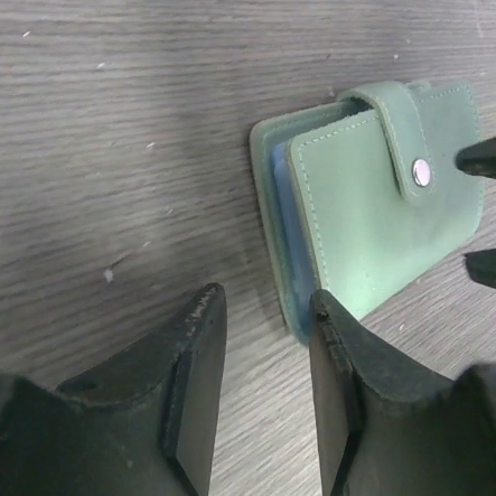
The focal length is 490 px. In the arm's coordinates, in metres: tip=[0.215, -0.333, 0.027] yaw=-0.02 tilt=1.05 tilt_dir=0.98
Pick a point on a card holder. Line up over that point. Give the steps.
Card holder: pixel (383, 212)
Spot straight below the gripper: (240, 296)
Error right in the image ≈ 0.039 m
Error up in the image ≈ 0.027 m
Image right, in the arm's axes = (cos(yaw), sin(yaw)) = (cos(-0.02), sin(-0.02)) = (1.000, -0.020)
Image up, in the arm's axes = (-sin(yaw), cos(yaw)) = (0.020, 1.000)
Move = error right * image right + error up * image up = 0.039 * (1.000, -0.020) + 0.027 * (0.020, 1.000) = (0.040, 0.026) m
Goal = tip + move = (0.215, -0.333) + (0.040, 0.026) = (0.255, -0.307) m
Length of the move = sqrt(0.040^2 + 0.026^2) = 0.048 m
Lined up before moving (within 0.02 m)? 0.048 >= 0.02, so no
